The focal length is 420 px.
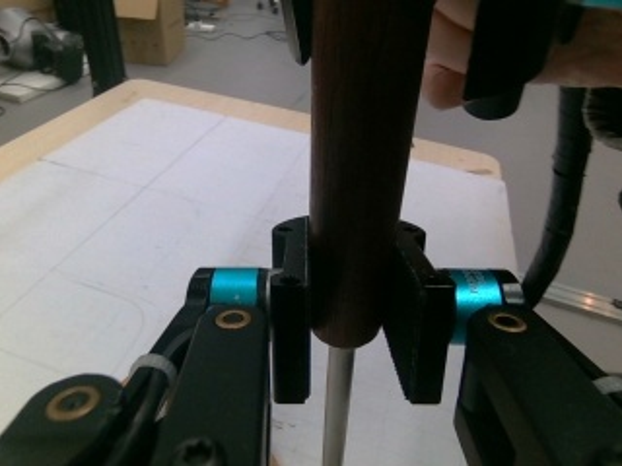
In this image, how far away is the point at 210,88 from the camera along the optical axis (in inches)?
88.71

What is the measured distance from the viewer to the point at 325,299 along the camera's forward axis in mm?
96

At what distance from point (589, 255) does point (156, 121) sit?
156.1 cm

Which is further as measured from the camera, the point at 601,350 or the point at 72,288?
the point at 601,350

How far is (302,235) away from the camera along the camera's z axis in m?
0.10

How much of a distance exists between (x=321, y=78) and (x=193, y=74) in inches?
101.03

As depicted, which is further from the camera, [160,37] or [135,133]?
[160,37]

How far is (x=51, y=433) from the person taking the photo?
50 millimetres

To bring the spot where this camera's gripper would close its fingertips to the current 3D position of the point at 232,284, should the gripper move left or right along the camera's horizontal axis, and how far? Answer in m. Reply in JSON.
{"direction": "left", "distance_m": 0.023}

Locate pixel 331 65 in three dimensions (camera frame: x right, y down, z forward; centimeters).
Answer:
(0.3, -2.9, 7.2)

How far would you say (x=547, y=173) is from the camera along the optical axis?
6.338 feet

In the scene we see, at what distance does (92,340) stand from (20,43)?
2355mm

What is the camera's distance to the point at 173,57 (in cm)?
250.3

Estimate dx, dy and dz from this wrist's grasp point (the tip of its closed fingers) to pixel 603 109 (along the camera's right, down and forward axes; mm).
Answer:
(135, -68, 93)

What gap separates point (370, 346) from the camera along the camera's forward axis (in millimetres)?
310

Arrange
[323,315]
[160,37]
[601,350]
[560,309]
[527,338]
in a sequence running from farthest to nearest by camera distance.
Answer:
[160,37] > [560,309] > [601,350] > [323,315] > [527,338]

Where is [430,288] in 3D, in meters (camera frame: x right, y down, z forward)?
(0.022, 0.010, 0.078)

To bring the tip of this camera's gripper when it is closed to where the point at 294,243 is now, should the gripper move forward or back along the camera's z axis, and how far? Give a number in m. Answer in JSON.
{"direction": "back", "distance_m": 0.019}

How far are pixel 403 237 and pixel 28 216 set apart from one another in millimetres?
392

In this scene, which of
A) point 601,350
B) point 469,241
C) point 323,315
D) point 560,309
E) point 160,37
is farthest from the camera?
point 160,37

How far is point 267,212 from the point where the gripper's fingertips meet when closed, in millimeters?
313

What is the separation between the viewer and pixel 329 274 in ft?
0.30

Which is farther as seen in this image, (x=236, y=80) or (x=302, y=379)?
(x=236, y=80)

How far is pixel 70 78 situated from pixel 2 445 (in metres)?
2.50

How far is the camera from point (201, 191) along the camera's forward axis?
17.16 inches

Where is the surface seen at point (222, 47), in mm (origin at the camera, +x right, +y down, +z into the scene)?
(-592, -1244, 2805)
